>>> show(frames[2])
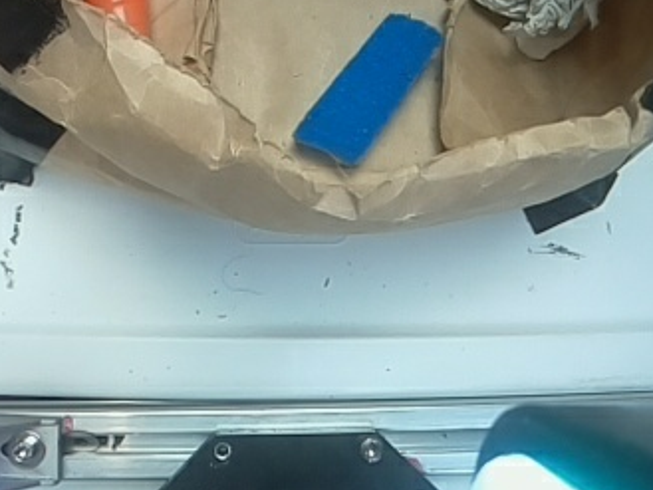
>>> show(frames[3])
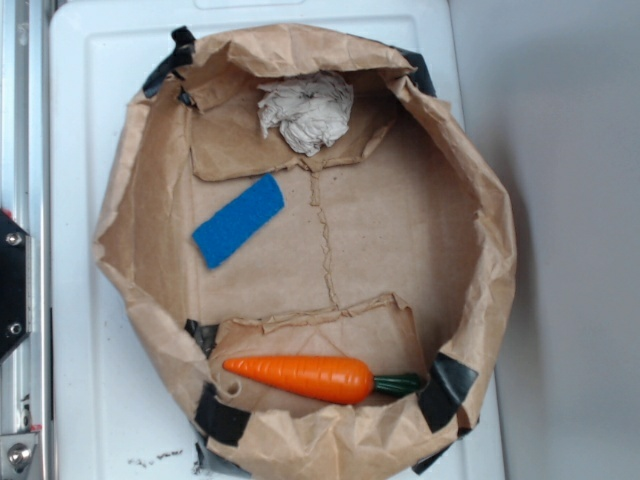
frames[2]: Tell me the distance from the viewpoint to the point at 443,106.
Around 29.0cm.
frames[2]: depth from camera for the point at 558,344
Around 30.0cm.
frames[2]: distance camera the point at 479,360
Around 29.5cm.
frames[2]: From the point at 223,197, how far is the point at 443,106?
Around 14.7cm.
